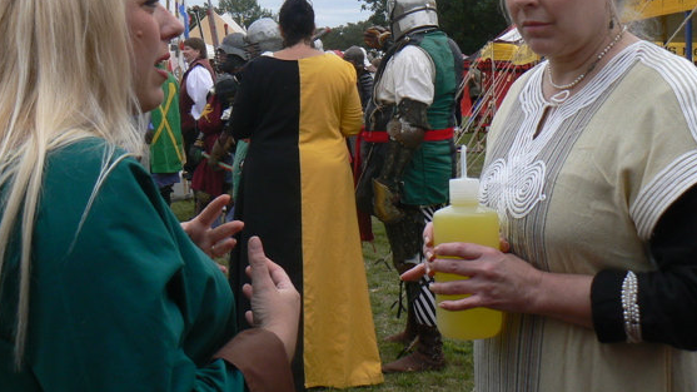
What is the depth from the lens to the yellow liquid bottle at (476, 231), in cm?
150.0
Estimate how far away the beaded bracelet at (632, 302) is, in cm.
134.0
